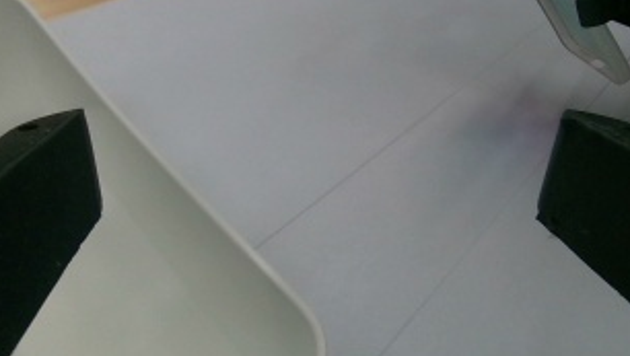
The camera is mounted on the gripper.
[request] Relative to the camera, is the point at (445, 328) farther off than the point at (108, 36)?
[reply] nope
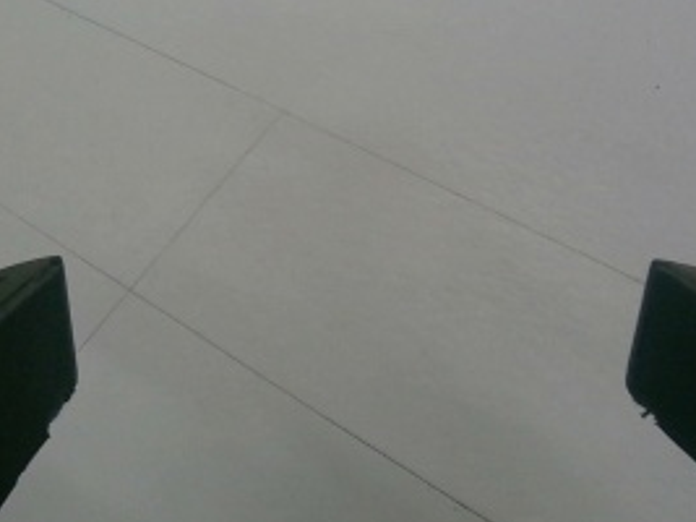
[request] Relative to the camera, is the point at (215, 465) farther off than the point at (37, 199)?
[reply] nope
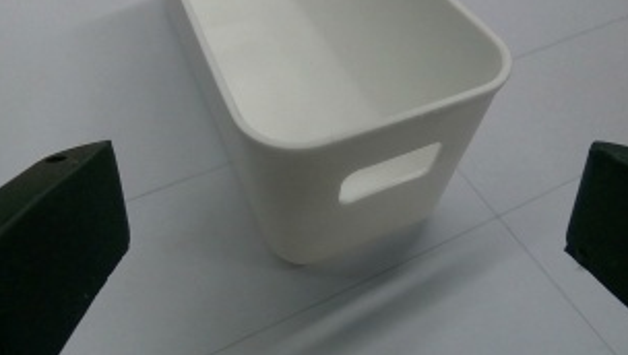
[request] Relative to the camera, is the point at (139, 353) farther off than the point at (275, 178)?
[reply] yep
